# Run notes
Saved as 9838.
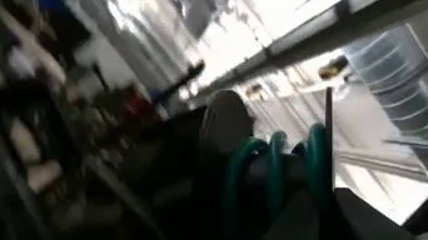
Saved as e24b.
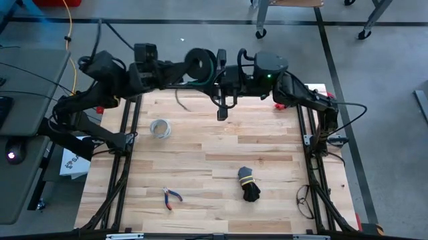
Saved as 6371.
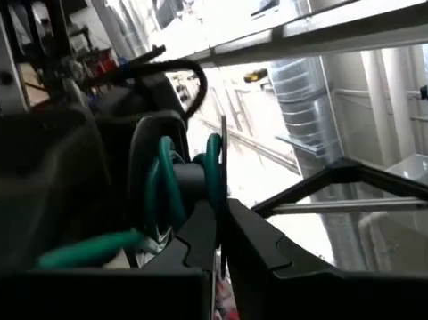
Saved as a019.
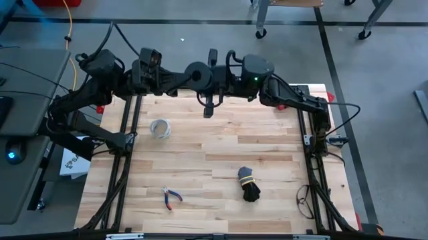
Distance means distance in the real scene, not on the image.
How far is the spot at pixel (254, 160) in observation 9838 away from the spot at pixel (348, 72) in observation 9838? 11.9 ft
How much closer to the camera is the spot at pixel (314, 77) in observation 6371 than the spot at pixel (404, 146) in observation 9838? 1.8 ft
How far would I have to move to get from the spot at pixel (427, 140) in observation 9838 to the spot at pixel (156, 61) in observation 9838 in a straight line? 12.6 ft
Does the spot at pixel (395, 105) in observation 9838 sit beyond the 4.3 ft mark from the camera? yes
